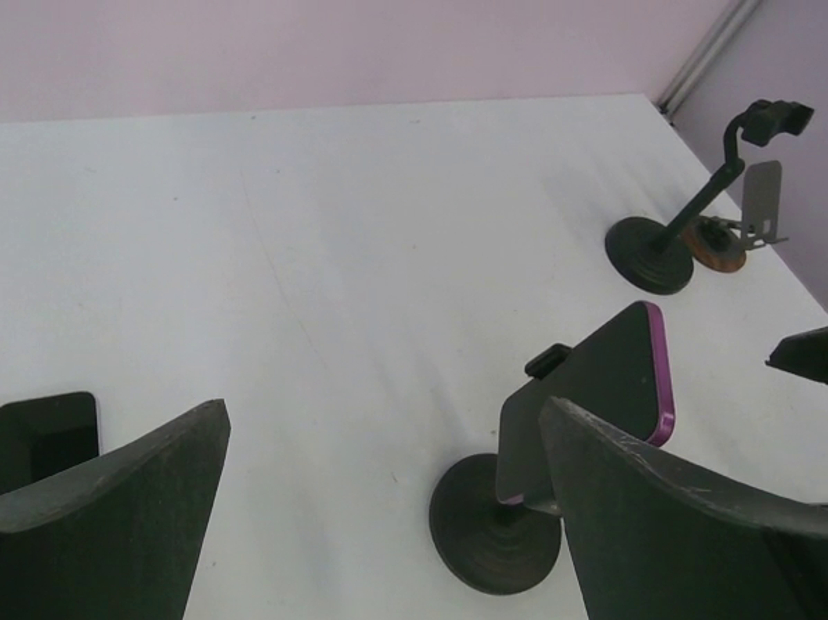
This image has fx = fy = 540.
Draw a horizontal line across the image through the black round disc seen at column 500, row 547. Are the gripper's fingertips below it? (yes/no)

No.

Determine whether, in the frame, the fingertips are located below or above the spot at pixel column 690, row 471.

In the frame, the fingertips are above the spot at pixel column 690, row 471.

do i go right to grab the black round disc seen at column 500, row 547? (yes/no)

yes

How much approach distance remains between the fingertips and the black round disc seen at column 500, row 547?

About 6.2 cm along the axis.

